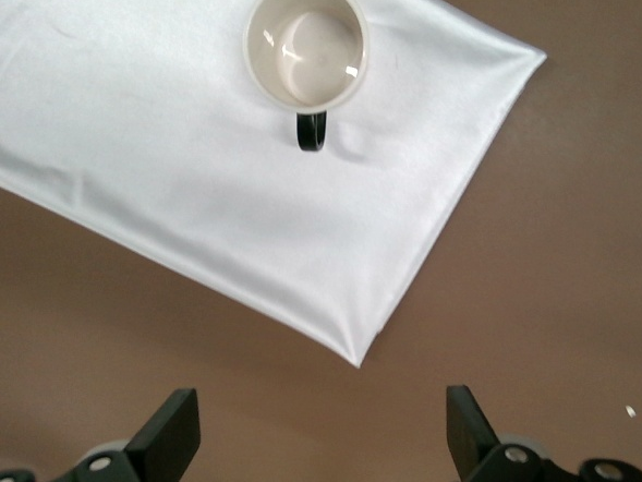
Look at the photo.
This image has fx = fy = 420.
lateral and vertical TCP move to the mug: 2.8 cm to the left, 22.1 cm up
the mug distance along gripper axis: 24.8 cm
